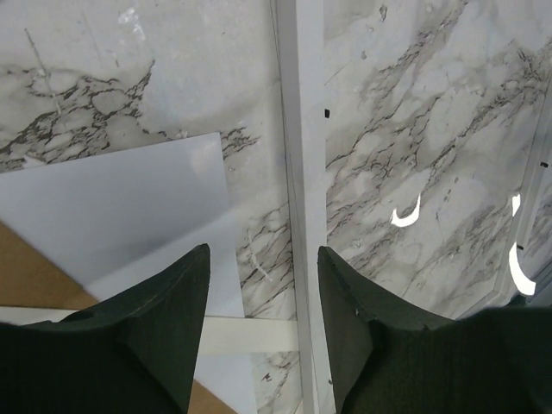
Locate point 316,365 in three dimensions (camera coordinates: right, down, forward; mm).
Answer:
(27, 114, 249)

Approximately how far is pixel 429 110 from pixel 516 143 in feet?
0.535

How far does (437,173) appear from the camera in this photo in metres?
0.273

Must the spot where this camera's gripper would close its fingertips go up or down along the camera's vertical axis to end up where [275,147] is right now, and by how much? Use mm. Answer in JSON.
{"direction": "up", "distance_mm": 52}

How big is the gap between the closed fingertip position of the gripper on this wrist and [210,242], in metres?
0.039

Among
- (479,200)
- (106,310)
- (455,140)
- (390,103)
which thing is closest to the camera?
(106,310)

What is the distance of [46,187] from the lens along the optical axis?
12.6 cm

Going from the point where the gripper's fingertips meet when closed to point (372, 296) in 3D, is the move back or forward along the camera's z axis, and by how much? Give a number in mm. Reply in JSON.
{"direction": "back", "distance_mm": 60}

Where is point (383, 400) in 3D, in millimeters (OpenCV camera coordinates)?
(20, 37, 65)

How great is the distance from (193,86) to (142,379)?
11.4cm

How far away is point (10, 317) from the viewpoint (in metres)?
0.132

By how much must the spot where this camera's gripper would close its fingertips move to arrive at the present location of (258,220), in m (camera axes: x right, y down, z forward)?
(-0.005, -0.014, 0.038)

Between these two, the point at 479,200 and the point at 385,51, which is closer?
the point at 385,51

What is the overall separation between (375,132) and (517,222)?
310 millimetres

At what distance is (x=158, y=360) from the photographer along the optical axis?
84mm

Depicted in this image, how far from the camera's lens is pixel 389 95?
21.1cm

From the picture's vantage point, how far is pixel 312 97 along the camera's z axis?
0.174 meters

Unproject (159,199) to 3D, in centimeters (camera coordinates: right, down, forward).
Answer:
(-5.4, -0.5, 15.2)

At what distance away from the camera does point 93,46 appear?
119 millimetres

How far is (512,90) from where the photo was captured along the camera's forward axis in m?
0.296

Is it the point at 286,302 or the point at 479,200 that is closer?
the point at 286,302

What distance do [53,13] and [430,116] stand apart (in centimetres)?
22.6

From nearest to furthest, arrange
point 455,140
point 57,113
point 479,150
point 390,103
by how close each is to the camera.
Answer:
point 57,113, point 390,103, point 455,140, point 479,150

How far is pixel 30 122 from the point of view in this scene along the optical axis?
11.7 centimetres

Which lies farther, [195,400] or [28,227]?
[195,400]

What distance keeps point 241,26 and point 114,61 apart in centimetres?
5.5

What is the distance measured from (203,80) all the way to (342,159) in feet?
0.323
